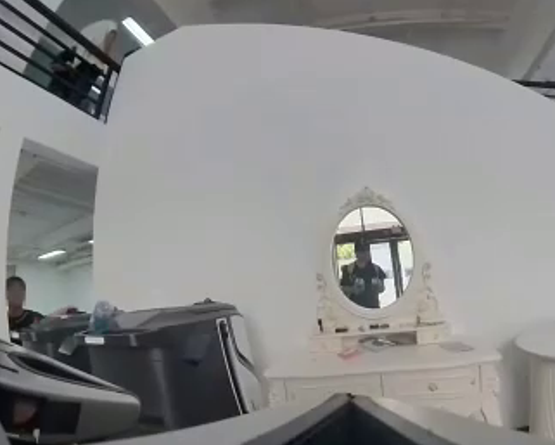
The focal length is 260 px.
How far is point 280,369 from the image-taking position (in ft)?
3.296

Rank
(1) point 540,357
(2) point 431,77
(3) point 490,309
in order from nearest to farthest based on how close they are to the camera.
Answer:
(1) point 540,357
(3) point 490,309
(2) point 431,77

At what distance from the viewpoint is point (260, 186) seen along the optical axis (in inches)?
62.26

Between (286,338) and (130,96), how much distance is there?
2.182m

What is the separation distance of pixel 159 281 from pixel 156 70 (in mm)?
1636

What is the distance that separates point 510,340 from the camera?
92.9cm

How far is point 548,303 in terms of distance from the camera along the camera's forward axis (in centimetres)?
89.1

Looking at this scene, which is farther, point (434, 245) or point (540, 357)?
point (434, 245)

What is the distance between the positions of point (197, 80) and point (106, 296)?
1.660m

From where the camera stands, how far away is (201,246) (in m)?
1.610

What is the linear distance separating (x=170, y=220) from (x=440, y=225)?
5.298 feet

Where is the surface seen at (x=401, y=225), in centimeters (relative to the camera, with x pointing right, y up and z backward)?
(66.1, -0.3, -129.9)

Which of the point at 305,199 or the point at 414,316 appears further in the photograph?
the point at 305,199

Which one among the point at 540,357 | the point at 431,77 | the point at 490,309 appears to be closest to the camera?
the point at 540,357

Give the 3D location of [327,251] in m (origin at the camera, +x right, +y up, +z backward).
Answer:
(0.266, -0.155, -1.386)

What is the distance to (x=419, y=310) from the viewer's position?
1.151 metres

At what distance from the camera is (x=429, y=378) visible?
742 millimetres

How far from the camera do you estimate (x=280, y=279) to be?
4.703 ft

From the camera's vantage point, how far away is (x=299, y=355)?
46.09 inches

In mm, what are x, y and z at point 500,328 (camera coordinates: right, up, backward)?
(1154, -530, -968)

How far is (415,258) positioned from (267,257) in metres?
0.817

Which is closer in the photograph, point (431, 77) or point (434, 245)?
point (434, 245)

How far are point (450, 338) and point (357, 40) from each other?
6.561 feet
